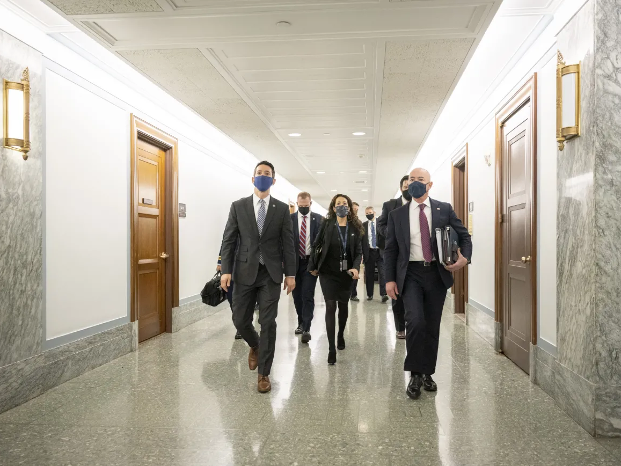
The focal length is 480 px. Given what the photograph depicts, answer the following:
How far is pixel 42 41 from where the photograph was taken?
3.73 meters

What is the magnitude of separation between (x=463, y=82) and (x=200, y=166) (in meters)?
3.88

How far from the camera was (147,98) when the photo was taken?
5.55 m

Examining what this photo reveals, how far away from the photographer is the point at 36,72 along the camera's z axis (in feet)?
11.8

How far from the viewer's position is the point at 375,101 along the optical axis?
564 cm

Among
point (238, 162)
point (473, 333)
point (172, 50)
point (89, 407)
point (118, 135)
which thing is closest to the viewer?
point (89, 407)

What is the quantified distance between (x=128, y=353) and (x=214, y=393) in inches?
69.3

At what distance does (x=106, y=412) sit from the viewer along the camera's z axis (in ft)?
10.5

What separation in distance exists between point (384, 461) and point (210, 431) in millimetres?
1060

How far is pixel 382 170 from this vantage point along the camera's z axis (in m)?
11.4

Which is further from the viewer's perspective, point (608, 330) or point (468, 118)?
point (468, 118)

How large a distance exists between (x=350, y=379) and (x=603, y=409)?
5.86 feet

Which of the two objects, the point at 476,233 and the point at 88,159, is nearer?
the point at 88,159

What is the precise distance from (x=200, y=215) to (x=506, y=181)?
435 cm

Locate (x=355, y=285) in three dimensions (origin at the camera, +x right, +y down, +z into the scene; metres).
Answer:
(0.76, 0.90, 8.12)

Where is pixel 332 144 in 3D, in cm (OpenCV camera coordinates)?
(39, -156, 843)

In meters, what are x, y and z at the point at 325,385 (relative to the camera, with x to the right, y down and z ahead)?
(0.12, 1.20, 3.74)

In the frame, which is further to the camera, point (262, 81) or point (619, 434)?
point (262, 81)

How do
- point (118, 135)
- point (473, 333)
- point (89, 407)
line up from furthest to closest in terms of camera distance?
point (473, 333)
point (118, 135)
point (89, 407)

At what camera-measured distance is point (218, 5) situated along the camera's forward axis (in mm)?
3296

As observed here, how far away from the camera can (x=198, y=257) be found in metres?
7.09

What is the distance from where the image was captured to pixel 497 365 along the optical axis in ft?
14.2

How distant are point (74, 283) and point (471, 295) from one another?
4630mm
